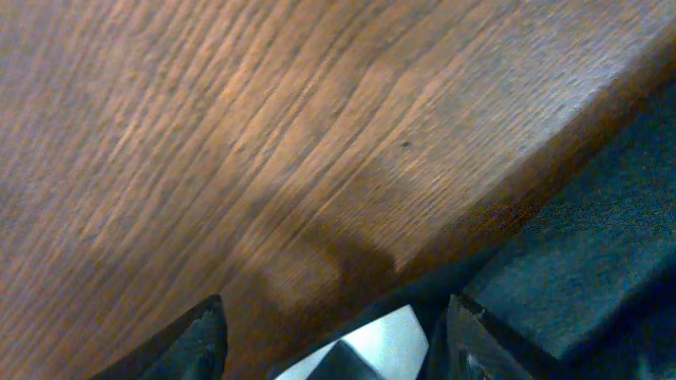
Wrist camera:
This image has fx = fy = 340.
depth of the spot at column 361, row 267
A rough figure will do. 11 centimeters.
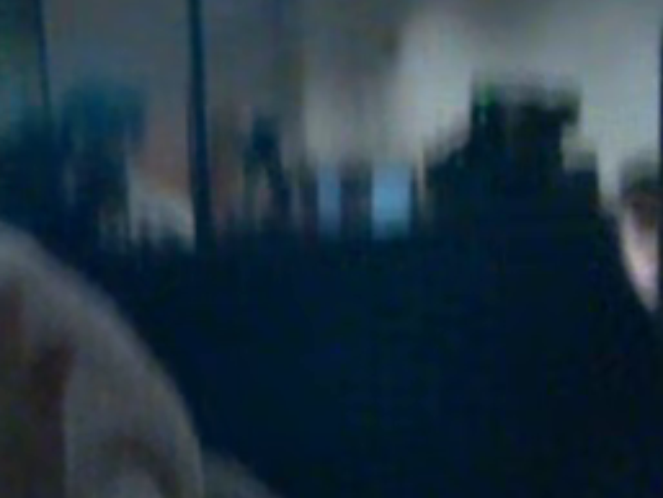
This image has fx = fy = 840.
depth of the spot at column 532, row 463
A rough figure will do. 46 centimeters.
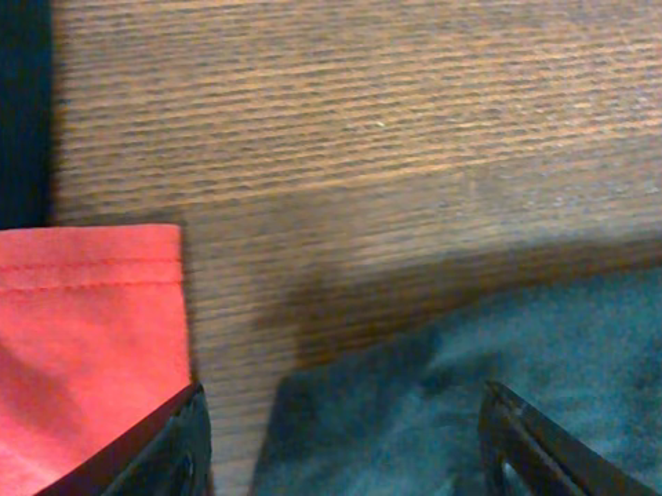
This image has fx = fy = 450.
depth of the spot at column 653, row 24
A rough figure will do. 13 centimeters.
